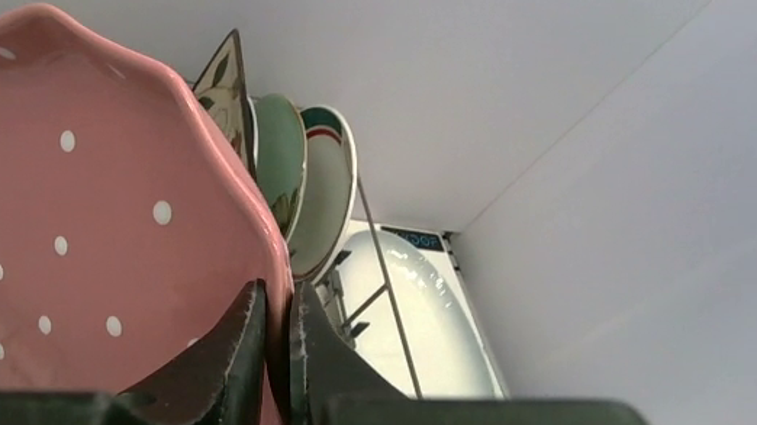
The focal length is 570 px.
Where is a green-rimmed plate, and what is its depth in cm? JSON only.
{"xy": [327, 208], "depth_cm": 52.7}
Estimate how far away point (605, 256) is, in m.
0.689
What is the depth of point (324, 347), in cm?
9.9
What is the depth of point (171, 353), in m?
0.172
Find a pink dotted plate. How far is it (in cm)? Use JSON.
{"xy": [65, 224], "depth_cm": 18.5}
